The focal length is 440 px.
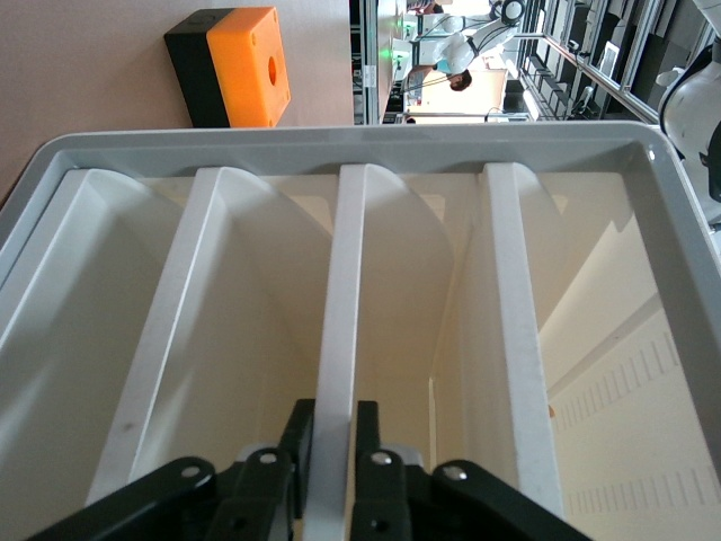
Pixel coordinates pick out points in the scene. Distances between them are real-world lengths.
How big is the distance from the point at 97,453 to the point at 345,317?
0.505ft

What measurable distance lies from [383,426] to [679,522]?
0.285 meters

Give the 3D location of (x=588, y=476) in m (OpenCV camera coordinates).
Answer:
(0.118, 0.106, 0.228)

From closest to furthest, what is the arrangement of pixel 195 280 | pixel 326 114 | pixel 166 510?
pixel 166 510
pixel 195 280
pixel 326 114

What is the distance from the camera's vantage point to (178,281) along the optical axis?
6.79 inches

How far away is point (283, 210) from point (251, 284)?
0.048m

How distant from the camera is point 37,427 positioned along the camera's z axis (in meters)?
0.184

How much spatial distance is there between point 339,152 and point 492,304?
9.7 centimetres

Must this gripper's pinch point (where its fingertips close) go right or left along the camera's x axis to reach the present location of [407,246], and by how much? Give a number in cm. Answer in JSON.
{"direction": "right", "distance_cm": 3.3}

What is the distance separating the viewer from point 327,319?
0.548 ft

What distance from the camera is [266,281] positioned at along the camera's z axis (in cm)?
26.4

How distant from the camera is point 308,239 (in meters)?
0.242

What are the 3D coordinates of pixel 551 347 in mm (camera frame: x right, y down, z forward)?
(120, 46, 278)

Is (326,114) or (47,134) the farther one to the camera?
(326,114)

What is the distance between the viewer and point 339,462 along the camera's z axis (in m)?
0.141

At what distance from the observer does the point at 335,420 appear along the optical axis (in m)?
0.148

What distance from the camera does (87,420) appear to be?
21.1 cm

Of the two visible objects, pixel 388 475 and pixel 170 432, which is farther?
pixel 170 432

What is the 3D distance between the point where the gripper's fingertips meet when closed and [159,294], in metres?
0.089

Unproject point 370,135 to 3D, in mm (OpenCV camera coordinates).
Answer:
(3, -63, 197)

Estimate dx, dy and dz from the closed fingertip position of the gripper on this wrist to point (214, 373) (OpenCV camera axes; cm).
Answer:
(-5.7, -1.8, 3.2)

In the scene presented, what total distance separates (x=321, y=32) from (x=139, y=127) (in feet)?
1.970

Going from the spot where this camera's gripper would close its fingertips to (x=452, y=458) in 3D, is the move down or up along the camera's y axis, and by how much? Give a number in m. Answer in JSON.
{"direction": "down", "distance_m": 0.061}

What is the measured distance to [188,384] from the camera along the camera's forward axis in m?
0.174

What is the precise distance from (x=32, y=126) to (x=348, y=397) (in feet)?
0.653

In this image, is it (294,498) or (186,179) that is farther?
(186,179)

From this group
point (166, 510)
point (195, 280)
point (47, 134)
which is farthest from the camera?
point (47, 134)
